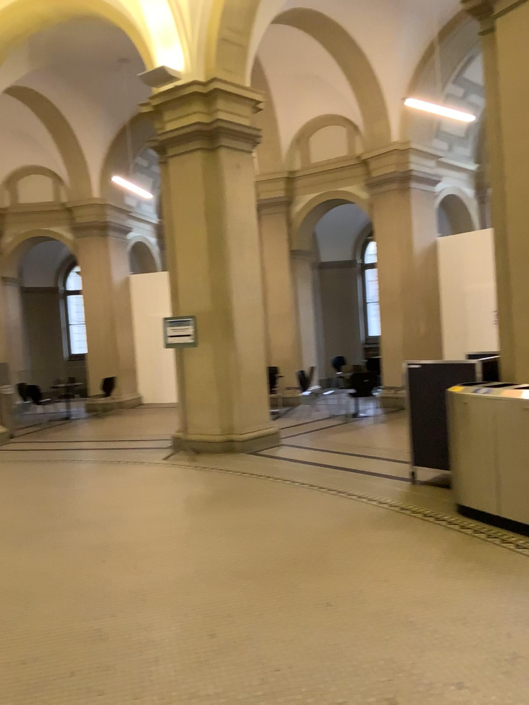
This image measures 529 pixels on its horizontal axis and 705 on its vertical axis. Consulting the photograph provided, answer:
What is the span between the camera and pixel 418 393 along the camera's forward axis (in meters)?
4.98

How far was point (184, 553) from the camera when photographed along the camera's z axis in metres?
4.14

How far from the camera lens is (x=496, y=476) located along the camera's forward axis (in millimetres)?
4242

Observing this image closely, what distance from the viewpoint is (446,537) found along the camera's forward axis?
4145 millimetres

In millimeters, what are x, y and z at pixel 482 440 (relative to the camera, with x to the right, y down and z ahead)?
(1569, 654, 4258)

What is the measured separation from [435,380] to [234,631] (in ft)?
8.79

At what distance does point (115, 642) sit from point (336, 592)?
1242mm

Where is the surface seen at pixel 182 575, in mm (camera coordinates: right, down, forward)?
(-537, 1445, 3770)

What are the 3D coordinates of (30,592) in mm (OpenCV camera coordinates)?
(-1475, 1516, 3686)

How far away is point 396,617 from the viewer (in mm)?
3076

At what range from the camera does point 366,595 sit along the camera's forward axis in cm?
334

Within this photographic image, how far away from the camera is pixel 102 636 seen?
3.09m

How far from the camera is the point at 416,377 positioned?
4.96 meters

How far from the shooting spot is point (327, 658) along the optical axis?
2.75 m
